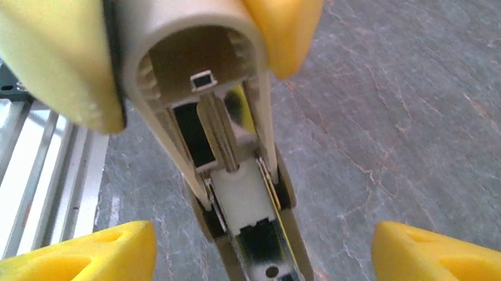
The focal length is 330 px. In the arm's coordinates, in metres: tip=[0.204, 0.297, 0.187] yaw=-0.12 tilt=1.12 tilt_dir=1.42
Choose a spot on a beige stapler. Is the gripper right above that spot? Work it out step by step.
Beige stapler: pixel (181, 9)
Spot straight below the gripper: (262, 249)
Gap right in the image ≈ -0.016 m
Gap up in the image ≈ 0.006 m
Image right, in the arm's axes = (cos(yaw), sin(yaw)) = (cos(-0.12), sin(-0.12)) = (0.993, -0.120)
Image up, in the arm's axes = (-sin(yaw), cos(yaw)) = (0.120, 0.993)
Move = gap right × image right + gap up × image up = -0.016 × (0.993, -0.120) + 0.006 × (0.120, 0.993) = (-0.015, 0.008) m
Goal = tip + move = (0.204, 0.297) + (-0.015, 0.008) = (0.189, 0.305) m
Distance to move = √((-0.015)² + 0.008²) = 0.017 m
Lined up (within 0.02 m)? 0.017 < 0.02, so yes
